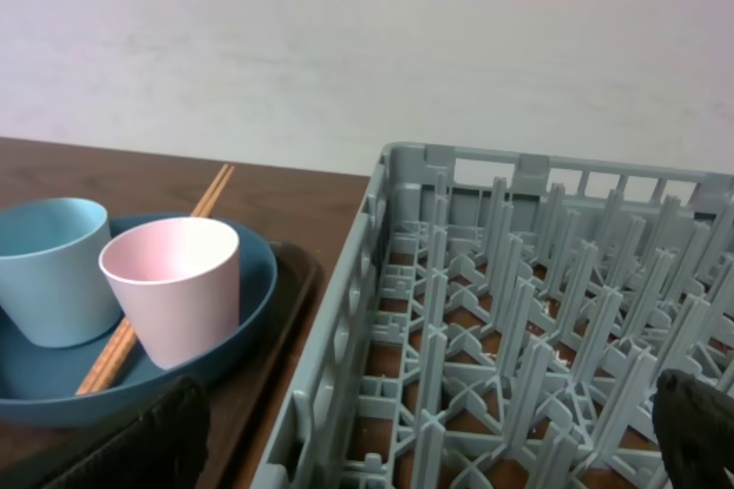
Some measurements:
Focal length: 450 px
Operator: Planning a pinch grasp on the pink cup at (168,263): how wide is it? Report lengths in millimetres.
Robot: Maybe 70 millimetres.
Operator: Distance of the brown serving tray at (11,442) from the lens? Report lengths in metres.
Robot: Estimated at 0.250 metres.
